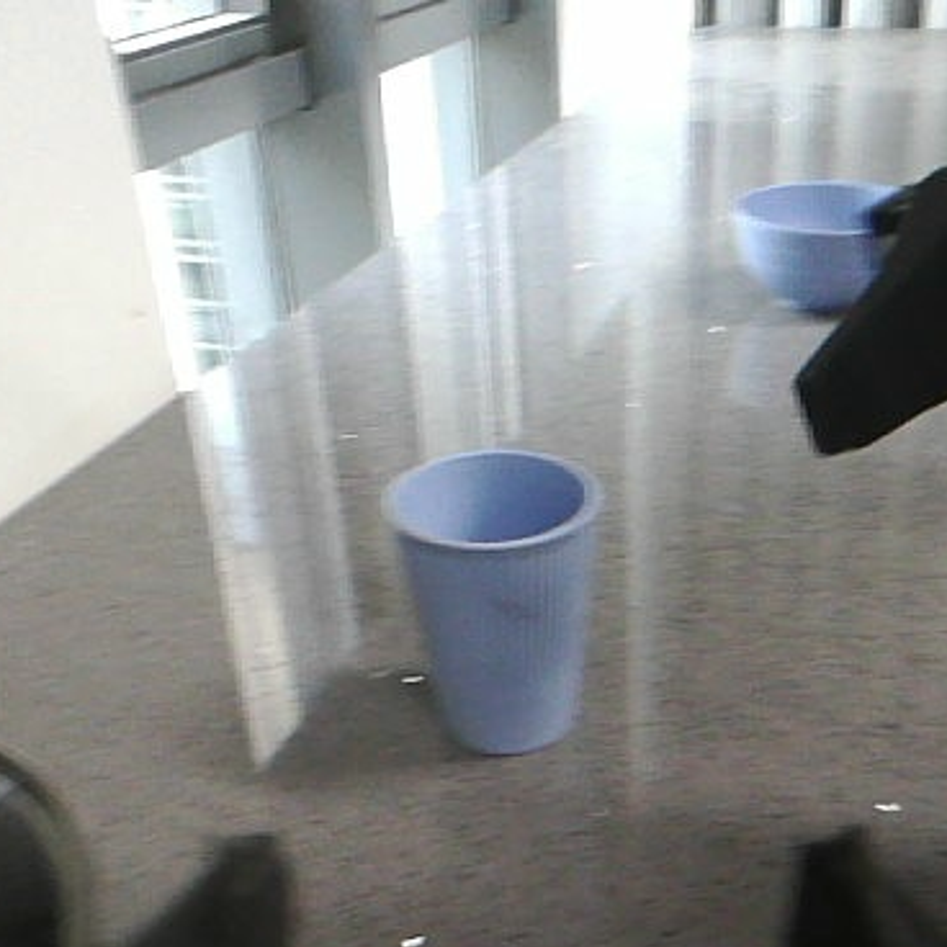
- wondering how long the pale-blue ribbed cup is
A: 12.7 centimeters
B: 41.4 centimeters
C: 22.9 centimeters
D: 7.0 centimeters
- A
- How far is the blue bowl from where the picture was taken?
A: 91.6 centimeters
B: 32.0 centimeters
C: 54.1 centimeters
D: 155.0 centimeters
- A
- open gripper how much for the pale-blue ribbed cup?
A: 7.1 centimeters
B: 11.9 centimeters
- A
